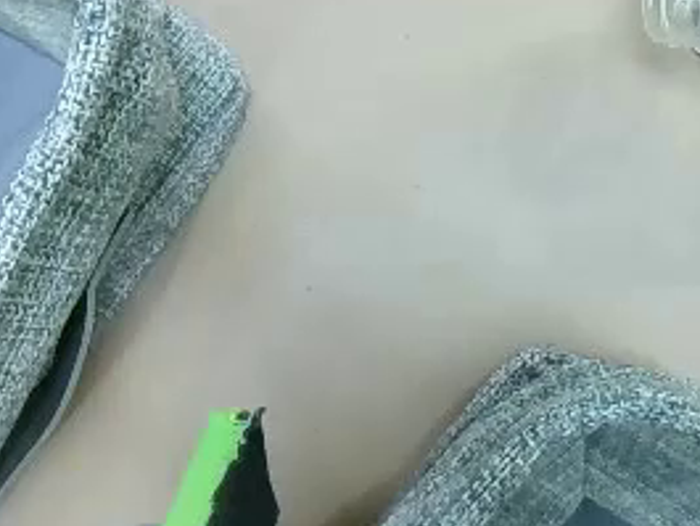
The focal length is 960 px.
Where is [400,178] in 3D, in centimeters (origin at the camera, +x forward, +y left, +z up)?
(26.7, -1.4, 2.4)

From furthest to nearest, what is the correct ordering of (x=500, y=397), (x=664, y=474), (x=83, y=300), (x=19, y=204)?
1. (x=664, y=474)
2. (x=83, y=300)
3. (x=500, y=397)
4. (x=19, y=204)

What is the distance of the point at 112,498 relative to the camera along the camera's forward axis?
0.868ft

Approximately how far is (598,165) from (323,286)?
8.6 centimetres

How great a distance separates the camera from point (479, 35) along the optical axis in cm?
26.9

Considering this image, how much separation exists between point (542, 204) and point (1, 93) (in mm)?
161

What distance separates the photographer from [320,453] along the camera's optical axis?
0.867ft

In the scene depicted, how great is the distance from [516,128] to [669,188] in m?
0.049

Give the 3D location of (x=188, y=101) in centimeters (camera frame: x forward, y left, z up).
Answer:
(26.0, 4.5, 4.4)

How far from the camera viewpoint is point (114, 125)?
178mm

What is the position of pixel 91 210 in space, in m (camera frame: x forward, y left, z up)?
(0.188, 0.052, 0.010)

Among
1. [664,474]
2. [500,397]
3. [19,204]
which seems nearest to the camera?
[19,204]

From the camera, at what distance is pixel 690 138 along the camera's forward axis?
0.877ft

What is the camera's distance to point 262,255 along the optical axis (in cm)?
26.7

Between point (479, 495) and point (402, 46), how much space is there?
13.7 centimetres

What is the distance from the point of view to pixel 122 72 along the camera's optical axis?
0.552ft

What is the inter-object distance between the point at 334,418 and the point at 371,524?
0.032m

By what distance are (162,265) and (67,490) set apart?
71 millimetres

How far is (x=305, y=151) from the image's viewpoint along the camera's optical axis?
0.268 meters

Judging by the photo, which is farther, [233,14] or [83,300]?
[233,14]

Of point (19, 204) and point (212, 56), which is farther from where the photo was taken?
point (212, 56)

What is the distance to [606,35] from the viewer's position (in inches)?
10.57
